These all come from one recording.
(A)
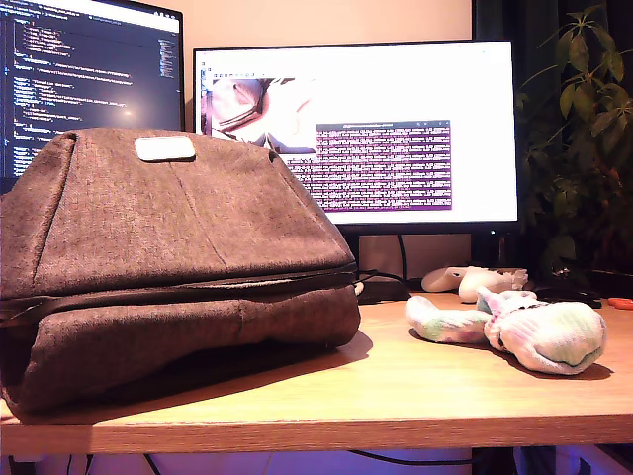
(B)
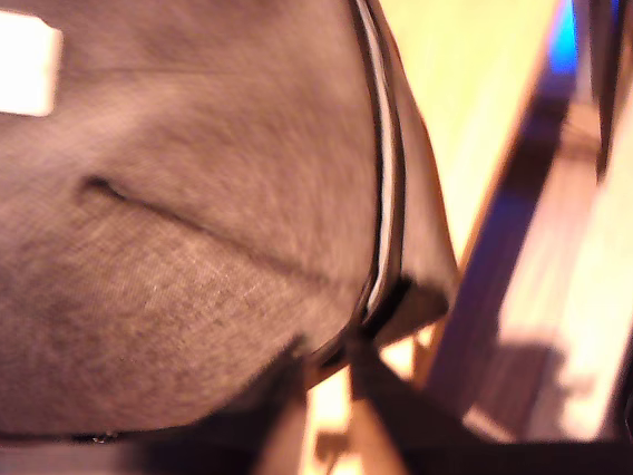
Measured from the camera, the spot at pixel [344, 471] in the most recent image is 30.0 cm away.
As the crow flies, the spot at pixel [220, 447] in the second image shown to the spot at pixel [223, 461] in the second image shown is 0.4 cm.
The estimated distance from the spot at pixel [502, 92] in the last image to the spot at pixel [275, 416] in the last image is 29.4 cm.
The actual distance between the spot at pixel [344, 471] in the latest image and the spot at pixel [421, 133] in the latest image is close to 21.7 cm.
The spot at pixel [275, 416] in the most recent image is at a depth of 8.9 cm.
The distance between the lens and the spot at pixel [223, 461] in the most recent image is 6.2 cm.
